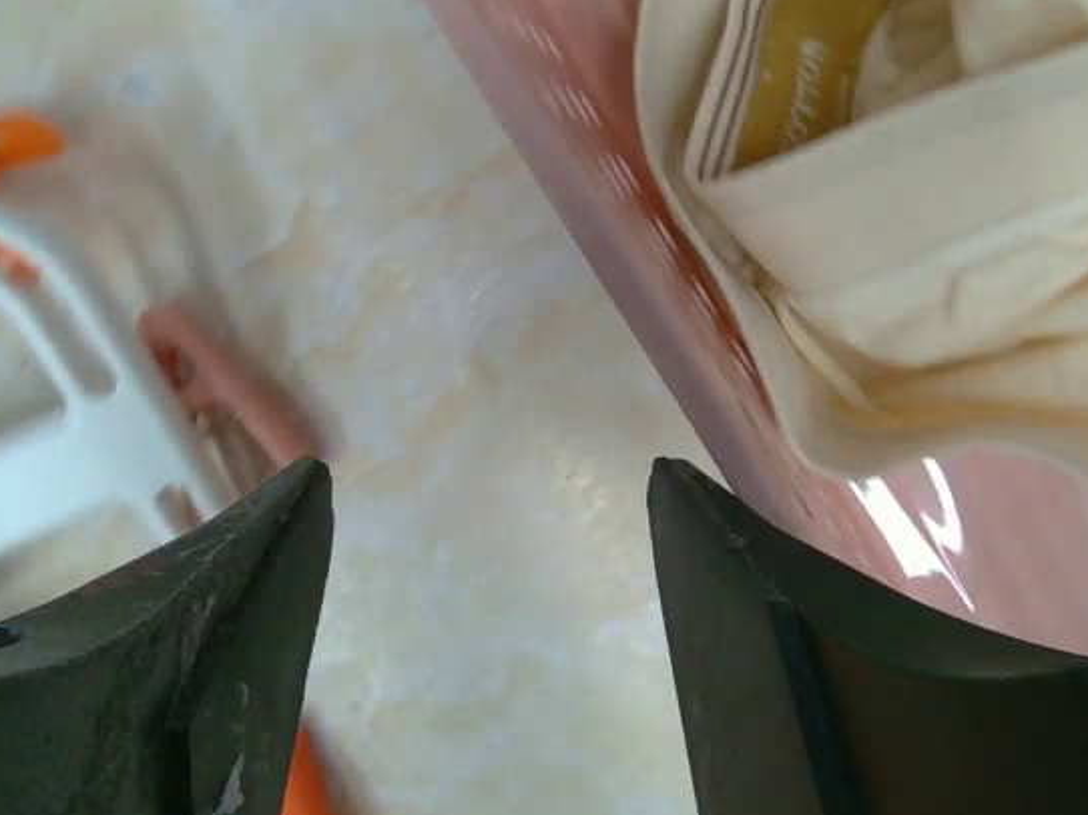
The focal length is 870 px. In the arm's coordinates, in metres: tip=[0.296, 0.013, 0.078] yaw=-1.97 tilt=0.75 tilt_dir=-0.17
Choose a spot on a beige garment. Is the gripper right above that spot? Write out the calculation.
Beige garment: at (1046, 255)
Spot straight below the gripper: (555, 399)
Gap right in the image ≈ 0.090 m
Gap up in the image ≈ 0.038 m
Image right, in the arm's axes = (cos(yaw), sin(yaw)) = (cos(-1.97), sin(-1.97)) = (-0.389, -0.921)
Image up, in the arm's axes = (-sin(yaw), cos(yaw)) = (0.921, -0.389)
Move = gap right × image right + gap up × image up = 0.090 × (-0.389, -0.921) + 0.038 × (0.921, -0.389) = (0.000, -0.098) m
New position = tip + move = (0.296, 0.013) + (0.000, -0.098) = (0.296, -0.085) m
Distance to move = √(0.000² + (-0.098)²) = 0.098 m
Lined up (within 0.02 m)? 0.098 ≥ 0.02, so no
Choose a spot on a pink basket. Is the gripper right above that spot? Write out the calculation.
Pink basket: at (982, 528)
Spot straight below the gripper: (555, 399)
Gap right in the image ≈ 0.100 m
Gap up in the image ≈ -0.026 m
Image right, in the arm's axes = (cos(yaw), sin(yaw)) = (cos(-1.97), sin(-1.97)) = (-0.389, -0.921)
Image up, in the arm's axes = (-sin(yaw), cos(yaw)) = (0.921, -0.389)
Move = gap right × image right + gap up × image up = 0.100 × (-0.389, -0.921) + (-0.026) × (0.921, -0.389) = (-0.063, -0.082) m
New position = tip + move = (0.296, 0.013) + (-0.063, -0.082) = (0.233, -0.069) m
Distance to move = √((-0.063)² + (-0.082)²) = 0.103 m
Lined up (within 0.02 m)? 0.103 ≥ 0.02, so no
